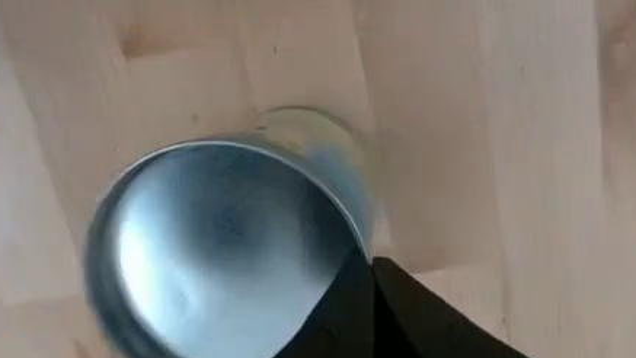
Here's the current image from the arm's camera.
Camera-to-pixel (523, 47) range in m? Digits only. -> 0.187
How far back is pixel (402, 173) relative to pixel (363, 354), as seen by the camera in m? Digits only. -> 0.138
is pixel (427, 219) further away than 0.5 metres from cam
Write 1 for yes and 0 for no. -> 0
